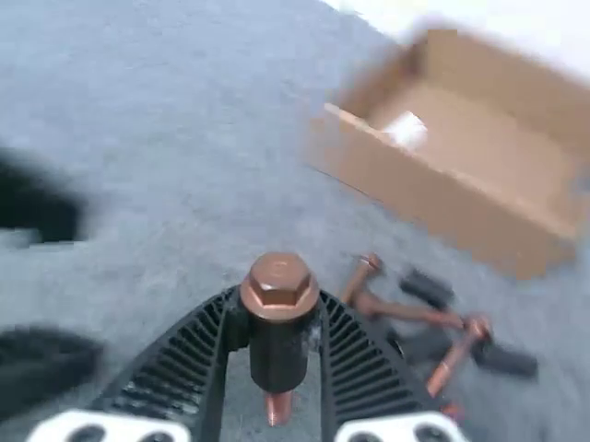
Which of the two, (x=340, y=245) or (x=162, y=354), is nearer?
(x=162, y=354)

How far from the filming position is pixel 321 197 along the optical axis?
0.34 m

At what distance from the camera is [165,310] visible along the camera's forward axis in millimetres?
281

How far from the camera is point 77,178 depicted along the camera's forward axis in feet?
1.09

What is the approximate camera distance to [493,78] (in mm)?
400

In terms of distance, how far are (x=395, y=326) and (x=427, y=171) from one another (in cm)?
10.9

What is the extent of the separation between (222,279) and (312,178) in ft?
0.38

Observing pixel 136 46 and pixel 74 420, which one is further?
pixel 136 46

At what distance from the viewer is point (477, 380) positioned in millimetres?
271

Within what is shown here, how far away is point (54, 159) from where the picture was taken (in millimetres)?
342

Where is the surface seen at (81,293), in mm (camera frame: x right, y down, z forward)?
(-151, 49, 283)

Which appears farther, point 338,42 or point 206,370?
point 338,42

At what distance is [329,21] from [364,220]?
0.28m

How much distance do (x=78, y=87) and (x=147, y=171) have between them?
0.13 m

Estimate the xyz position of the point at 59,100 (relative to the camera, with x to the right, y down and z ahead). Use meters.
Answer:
(-0.221, -0.109, 0.378)

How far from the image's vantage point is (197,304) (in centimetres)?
28.5

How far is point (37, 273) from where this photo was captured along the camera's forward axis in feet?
0.94

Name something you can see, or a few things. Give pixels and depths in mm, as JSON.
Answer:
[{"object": "copper bolt", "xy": [278, 284], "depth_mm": 110}, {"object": "black sleeve", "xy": [278, 354], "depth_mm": 123}, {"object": "loose bolts", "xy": [451, 367], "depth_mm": 266}]
